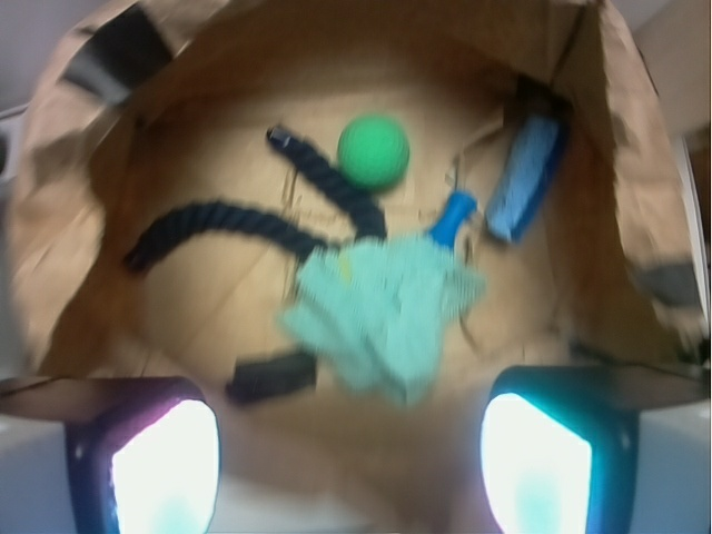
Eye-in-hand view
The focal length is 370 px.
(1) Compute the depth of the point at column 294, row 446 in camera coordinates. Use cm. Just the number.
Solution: 22.0
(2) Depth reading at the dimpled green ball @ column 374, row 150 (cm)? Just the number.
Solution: 21.1
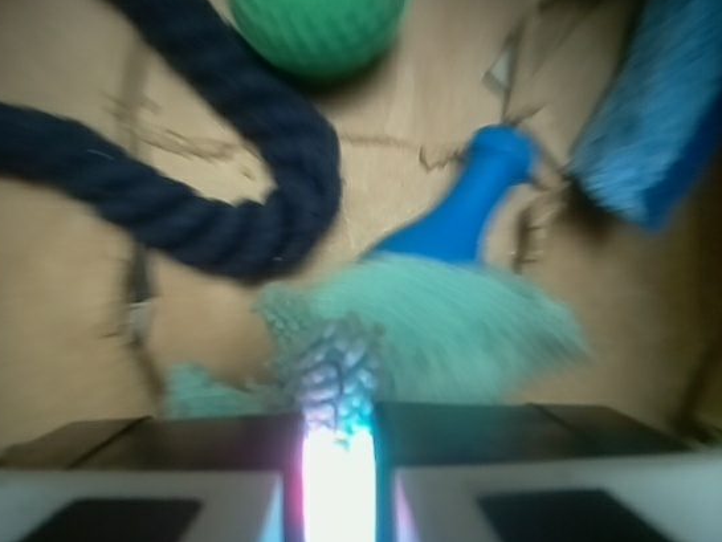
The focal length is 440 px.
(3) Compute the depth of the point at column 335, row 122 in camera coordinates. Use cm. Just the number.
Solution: 13.8
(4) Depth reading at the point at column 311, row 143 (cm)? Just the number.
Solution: 13.1
